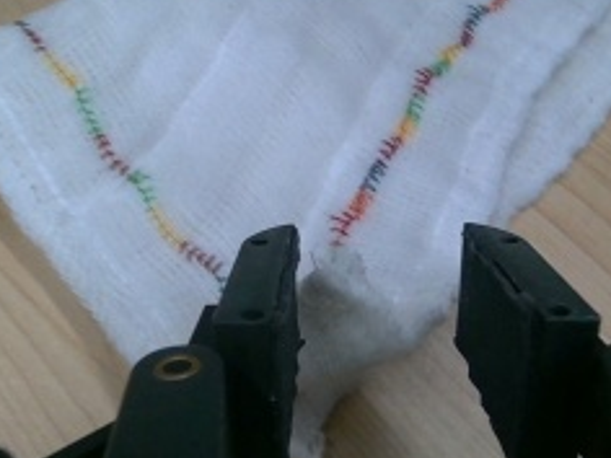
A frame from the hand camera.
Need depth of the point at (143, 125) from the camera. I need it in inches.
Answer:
5.8 in or so.
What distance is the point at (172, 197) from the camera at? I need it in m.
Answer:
The camera is 0.133 m from the point at (172, 197).
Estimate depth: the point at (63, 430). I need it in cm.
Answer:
I'd estimate 12.2 cm.
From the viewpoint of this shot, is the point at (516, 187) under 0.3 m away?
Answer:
yes
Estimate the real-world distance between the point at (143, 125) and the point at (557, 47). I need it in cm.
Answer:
I'd say 13.5 cm.
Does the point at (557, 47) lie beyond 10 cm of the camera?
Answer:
yes
